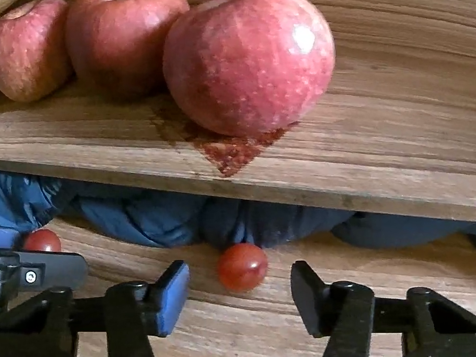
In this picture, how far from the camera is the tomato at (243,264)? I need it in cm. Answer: ~17 cm.
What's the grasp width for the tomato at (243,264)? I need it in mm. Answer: ~25 mm.
